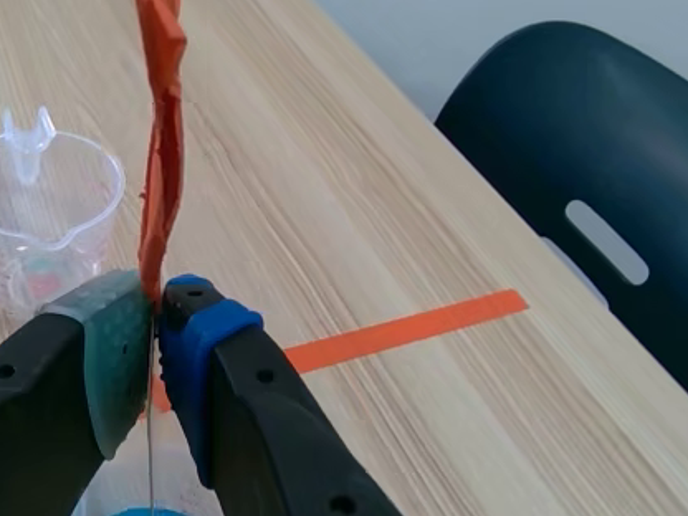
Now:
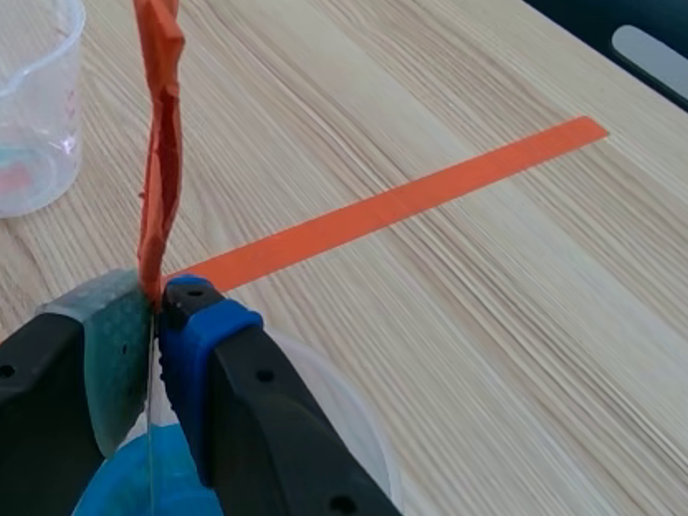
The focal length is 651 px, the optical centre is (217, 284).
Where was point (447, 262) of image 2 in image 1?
[376, 400]
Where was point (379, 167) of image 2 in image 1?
[338, 314]
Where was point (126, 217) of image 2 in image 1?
hidden
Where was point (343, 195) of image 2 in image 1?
[304, 334]
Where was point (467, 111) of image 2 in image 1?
[417, 273]
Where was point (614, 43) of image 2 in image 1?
[567, 213]
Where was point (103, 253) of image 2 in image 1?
hidden
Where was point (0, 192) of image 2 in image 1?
[39, 302]
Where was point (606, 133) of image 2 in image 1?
[526, 306]
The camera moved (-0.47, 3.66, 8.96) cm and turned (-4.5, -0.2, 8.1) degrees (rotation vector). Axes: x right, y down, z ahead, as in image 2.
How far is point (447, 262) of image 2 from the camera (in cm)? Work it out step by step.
Match in image 1: (376, 400)
Lens distortion: small
Corrected for the turn = (376, 400) rotated by (4.5, 0.2, -8.1) degrees = (388, 325)
Parallax in y = 325 - 262 = 63 px
Pixels from centre = 325 - 284 = 41 px
Depth = (focal length · move down - pixels from centre · move ahead) / parallax = (651 · 3.66 - 41 · 8.96) / 63 = (2382.66 - 367.36) / 63 = 2015.3 / 63 = 32.0 cm
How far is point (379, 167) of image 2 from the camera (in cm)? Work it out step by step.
Match in image 1: (338, 314)
Lens distortion: small
Corrected for the turn = (338, 314) rotated by (4.5, 0.2, -8.1) degrees = (340, 245)
Parallax in y = 245 - 167 = 78 px
Pixels from centre = 245 - 284 = -39 px
Depth = (focal length · move down - pixels from centre · move ahead) / parallax = (651 · 3.66 - (-39) · 8.96) / 78 = (2382.66 - (-349.44)) / 78 = 2732.1 / 78 = 35.0 cm
